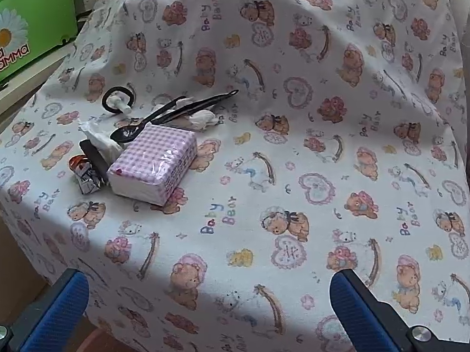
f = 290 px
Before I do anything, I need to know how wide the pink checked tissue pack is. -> 5.5 cm
